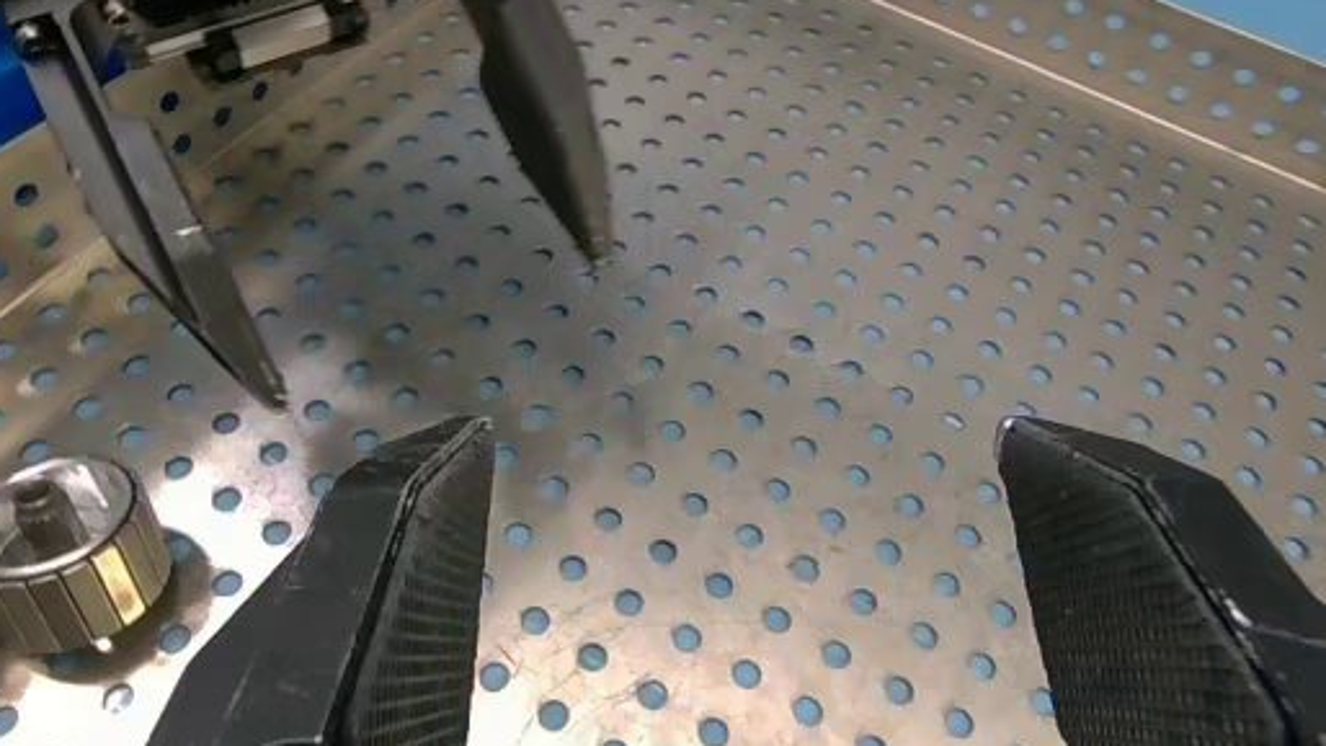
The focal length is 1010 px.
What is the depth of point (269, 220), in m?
0.279
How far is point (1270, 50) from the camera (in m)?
0.325
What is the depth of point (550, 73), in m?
0.198
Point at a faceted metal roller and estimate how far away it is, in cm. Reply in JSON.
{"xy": [58, 551], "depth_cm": 19.0}
